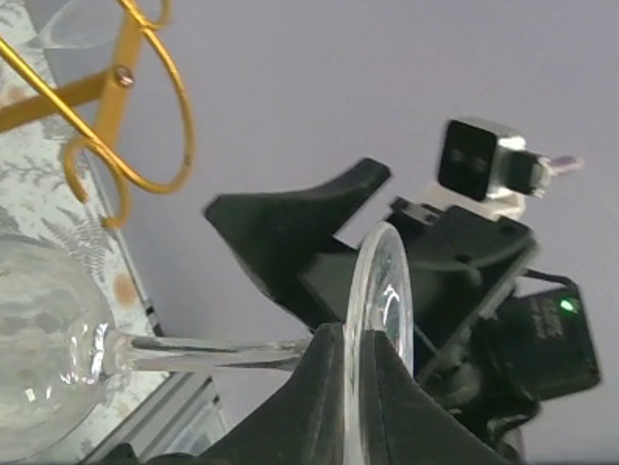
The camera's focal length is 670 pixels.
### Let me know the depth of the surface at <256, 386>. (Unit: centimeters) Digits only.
93.0

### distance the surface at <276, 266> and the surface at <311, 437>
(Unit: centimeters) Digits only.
27.0

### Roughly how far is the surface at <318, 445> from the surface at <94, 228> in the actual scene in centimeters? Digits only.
74.6

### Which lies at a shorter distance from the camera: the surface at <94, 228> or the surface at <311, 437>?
surface at <311, 437>

